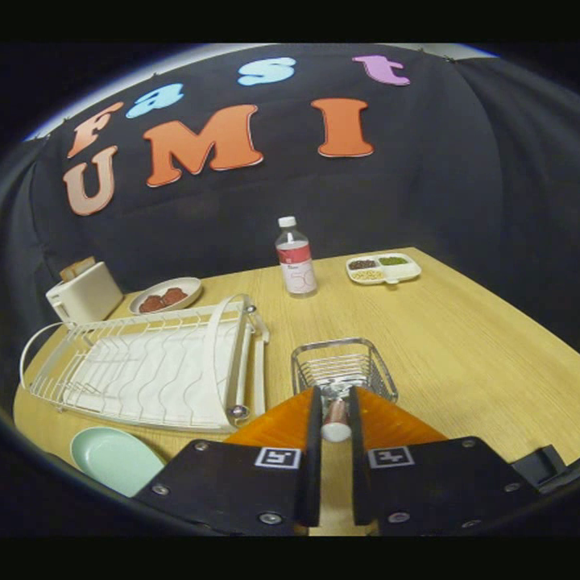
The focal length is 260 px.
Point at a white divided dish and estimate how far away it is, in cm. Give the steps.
Position in the image: (383, 269)
Endpoints: (346, 269), (421, 269)
Size in pixels = 421 − 346 = 75 px
Real size ≈ 17.3 cm
Distance from the camera = focal length × real size ÷ size in pixels = 260 × 17.3 ÷ 75 = 60.0 cm
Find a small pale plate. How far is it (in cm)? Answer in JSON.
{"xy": [166, 295], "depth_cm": 58.4}
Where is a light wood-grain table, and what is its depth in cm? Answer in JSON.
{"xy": [465, 354], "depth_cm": 32.1}
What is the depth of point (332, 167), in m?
0.616
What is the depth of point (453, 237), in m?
0.752
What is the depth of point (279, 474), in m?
0.060
